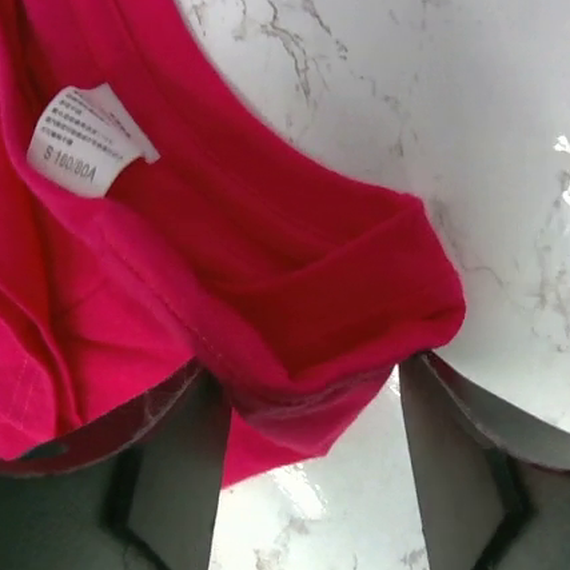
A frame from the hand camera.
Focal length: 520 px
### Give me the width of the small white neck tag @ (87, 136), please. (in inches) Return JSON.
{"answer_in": 1.1}

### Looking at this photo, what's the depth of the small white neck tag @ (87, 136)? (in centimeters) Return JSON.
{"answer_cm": 13.8}

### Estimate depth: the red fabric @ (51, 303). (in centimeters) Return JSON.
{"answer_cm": 16.8}

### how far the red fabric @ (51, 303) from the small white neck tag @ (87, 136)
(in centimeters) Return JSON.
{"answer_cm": 6.0}

